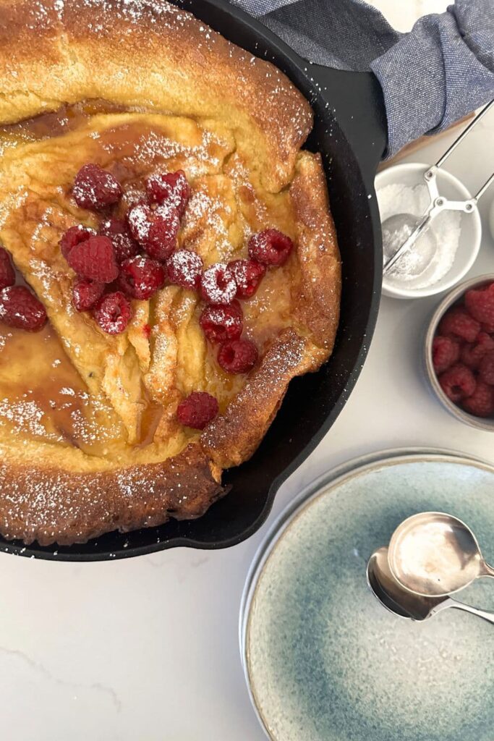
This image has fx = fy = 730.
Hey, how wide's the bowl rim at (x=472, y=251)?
My estimate is 7.6 centimetres.
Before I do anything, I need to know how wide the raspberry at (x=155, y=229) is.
2.6 centimetres
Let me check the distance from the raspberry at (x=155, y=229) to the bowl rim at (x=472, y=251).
My estimate is 18.9 centimetres.
